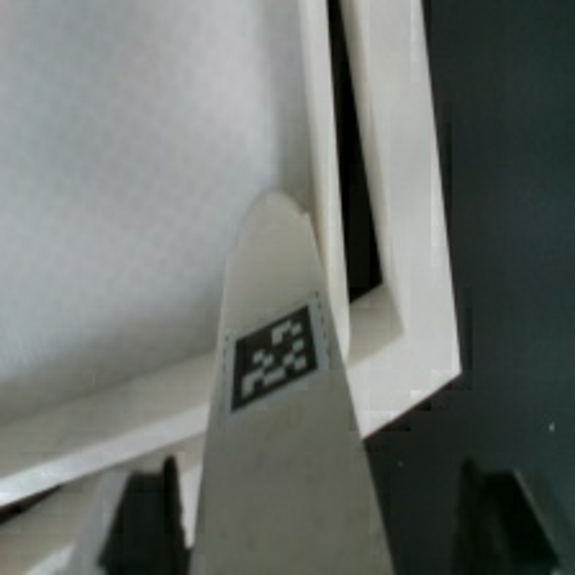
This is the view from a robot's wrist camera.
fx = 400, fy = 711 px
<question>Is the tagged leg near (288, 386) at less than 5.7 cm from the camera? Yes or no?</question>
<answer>No</answer>
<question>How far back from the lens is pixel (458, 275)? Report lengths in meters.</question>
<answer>Its depth is about 0.191 m.</answer>
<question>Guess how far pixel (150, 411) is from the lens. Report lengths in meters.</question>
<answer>About 0.168 m from the camera.</answer>
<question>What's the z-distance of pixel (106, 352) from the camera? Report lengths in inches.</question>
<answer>That's 7.1 in.</answer>
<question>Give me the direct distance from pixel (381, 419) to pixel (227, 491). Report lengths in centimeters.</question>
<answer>My estimate is 10.8 cm.</answer>
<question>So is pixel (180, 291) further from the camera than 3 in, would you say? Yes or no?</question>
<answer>Yes</answer>
